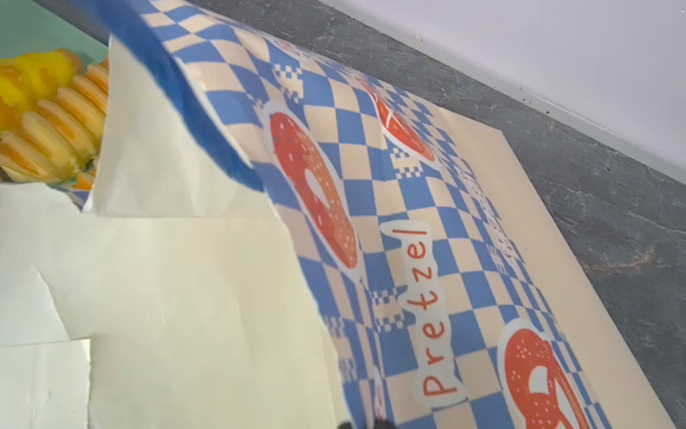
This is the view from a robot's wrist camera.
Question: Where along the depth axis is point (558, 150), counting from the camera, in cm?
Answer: 50.3 cm

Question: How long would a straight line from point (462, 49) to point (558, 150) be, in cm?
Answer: 16.2 cm

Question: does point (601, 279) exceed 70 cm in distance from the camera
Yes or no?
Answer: no

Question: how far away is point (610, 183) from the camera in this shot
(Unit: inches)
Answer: 19.3 in

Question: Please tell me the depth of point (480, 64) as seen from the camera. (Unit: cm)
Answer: 56.5 cm

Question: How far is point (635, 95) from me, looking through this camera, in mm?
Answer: 506 mm

